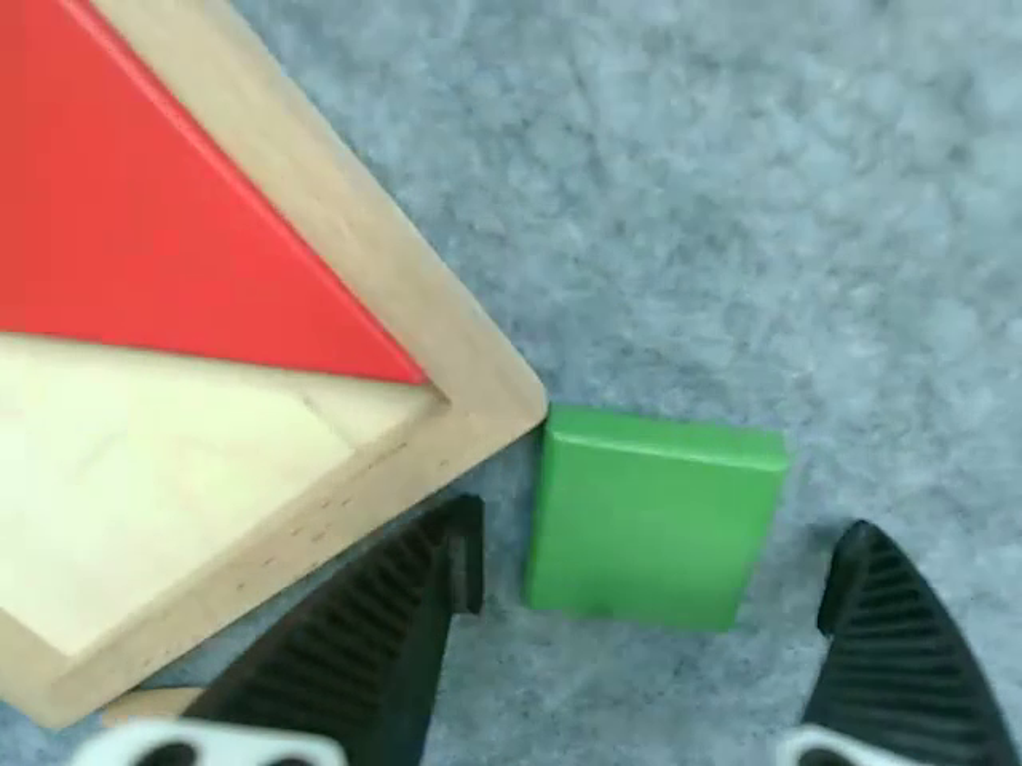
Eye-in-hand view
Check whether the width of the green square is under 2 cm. No
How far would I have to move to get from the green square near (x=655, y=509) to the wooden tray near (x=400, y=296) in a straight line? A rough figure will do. approx 5 cm
